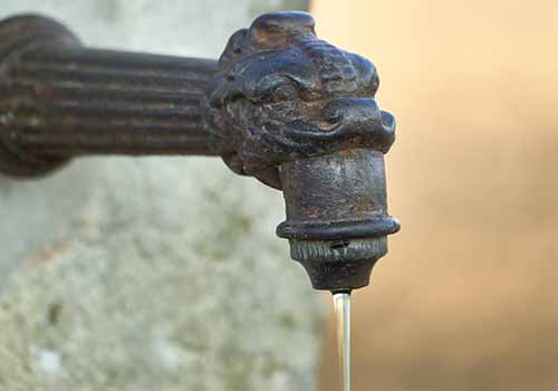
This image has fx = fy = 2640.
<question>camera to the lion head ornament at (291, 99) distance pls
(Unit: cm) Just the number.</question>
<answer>98.6</answer>
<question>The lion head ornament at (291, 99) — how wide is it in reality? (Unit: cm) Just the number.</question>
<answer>6.6</answer>
